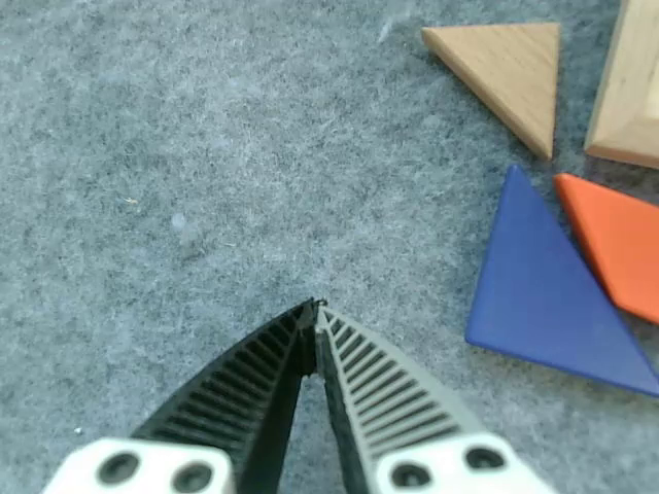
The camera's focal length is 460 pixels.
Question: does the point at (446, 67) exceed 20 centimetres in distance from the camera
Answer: Nope

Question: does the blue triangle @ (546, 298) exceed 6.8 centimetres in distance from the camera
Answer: Yep

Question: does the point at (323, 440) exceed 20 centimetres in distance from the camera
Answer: Nope

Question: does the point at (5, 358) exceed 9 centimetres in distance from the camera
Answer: Yep

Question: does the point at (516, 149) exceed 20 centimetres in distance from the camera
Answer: Nope

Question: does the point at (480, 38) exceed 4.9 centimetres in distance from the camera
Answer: Yep

